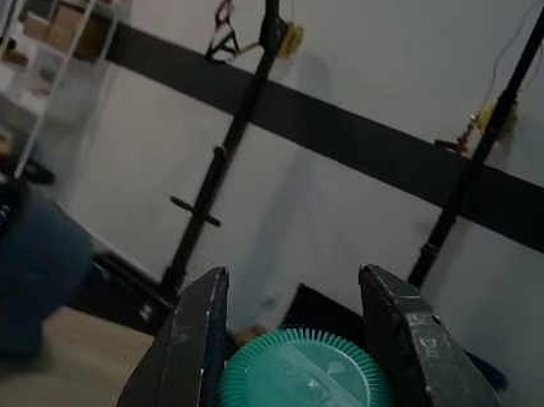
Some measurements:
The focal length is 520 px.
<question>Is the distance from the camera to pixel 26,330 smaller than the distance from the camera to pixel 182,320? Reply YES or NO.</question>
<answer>NO.</answer>
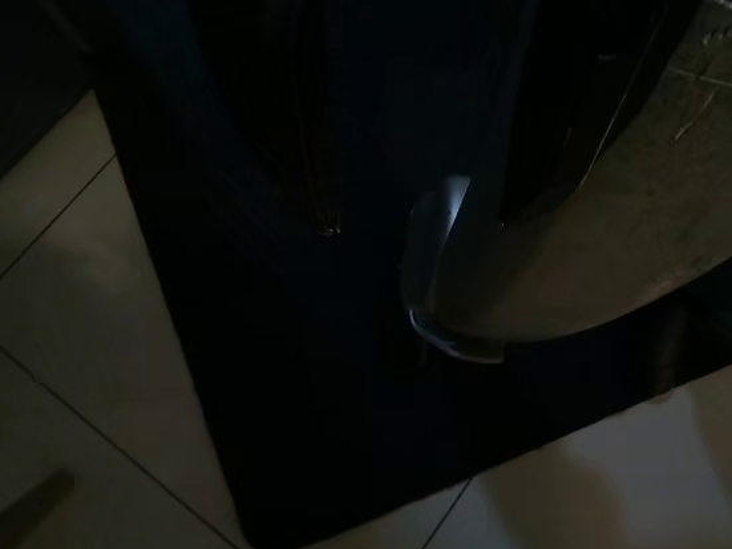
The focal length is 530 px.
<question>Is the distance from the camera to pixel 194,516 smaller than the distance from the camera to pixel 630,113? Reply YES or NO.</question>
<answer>NO.</answer>
